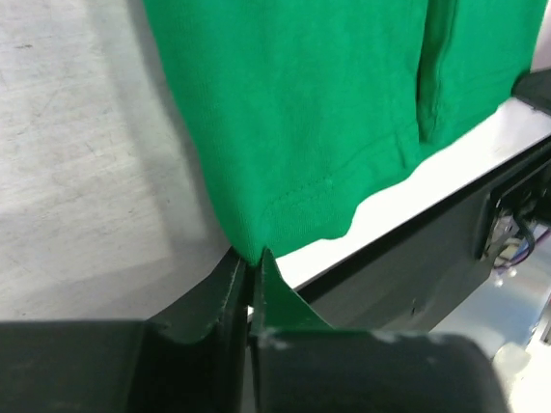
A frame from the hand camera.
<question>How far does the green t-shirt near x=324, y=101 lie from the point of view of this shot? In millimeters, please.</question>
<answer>144 mm</answer>
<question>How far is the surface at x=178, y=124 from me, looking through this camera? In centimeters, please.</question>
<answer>11.3 cm</answer>
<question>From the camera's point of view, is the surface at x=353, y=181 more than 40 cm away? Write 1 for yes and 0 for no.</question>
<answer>0</answer>
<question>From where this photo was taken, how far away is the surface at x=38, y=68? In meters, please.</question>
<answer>0.086 m</answer>
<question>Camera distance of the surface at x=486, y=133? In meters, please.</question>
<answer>0.255 m</answer>
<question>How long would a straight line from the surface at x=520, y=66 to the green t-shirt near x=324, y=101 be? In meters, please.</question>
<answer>0.165 m</answer>
